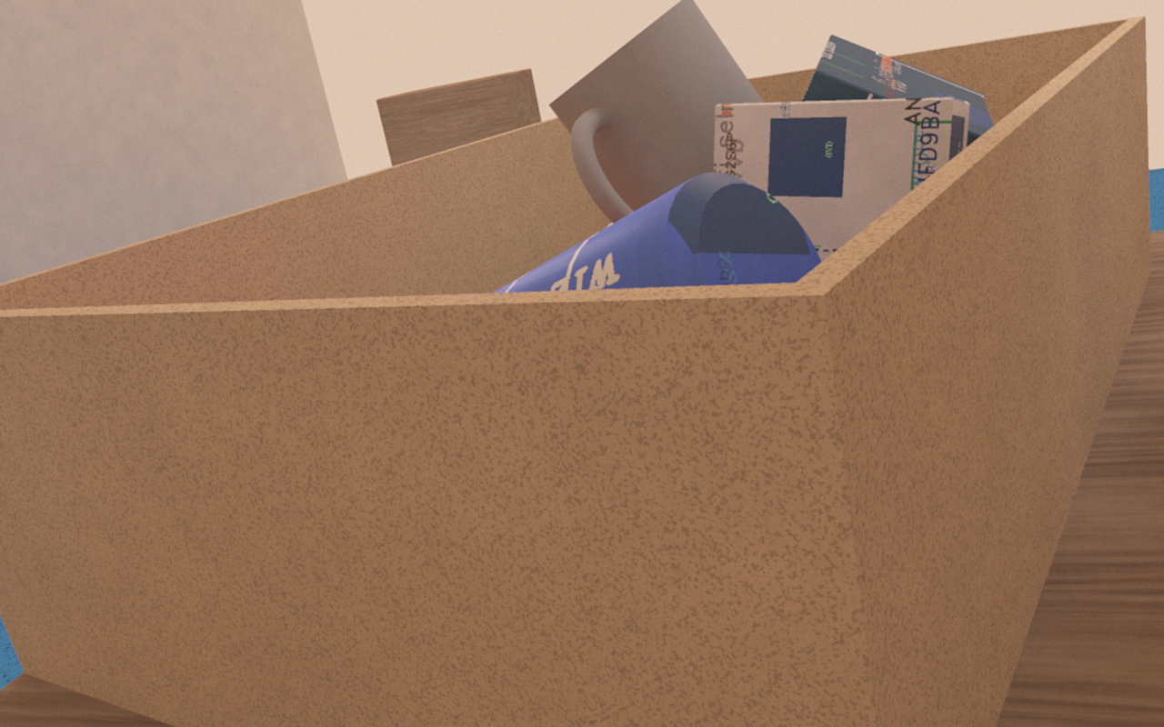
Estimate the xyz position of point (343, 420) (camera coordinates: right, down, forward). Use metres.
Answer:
(-0.065, 0.015, 0.276)

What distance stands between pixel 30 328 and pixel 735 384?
264 millimetres

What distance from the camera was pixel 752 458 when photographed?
0.210 m

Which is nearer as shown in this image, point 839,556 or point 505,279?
point 839,556

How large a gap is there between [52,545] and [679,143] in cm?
30.9

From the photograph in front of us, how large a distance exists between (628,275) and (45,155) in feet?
13.677

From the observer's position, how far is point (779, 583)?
217mm

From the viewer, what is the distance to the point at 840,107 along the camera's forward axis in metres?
0.373

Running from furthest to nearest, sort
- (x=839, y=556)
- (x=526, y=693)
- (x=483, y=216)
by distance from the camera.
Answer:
(x=483, y=216) > (x=526, y=693) > (x=839, y=556)

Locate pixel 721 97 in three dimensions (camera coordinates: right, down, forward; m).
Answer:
(0.062, -0.119, 0.453)

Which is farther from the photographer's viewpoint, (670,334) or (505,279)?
(505,279)

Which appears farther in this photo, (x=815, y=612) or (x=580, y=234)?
(x=580, y=234)

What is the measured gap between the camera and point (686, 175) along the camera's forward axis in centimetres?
45.6

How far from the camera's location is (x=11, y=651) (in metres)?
2.223

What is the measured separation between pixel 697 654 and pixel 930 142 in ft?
0.699

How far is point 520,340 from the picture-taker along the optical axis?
23.2cm

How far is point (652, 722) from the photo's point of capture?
0.832ft

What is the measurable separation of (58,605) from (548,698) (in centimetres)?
25.3

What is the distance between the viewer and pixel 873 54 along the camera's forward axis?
0.484 meters

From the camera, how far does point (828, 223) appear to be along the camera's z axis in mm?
382

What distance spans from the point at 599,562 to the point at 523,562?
0.95 inches

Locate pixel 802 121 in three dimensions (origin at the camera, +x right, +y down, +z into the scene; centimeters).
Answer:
(8.3, -9.1, 38.1)

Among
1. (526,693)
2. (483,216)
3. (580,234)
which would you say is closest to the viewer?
(526,693)
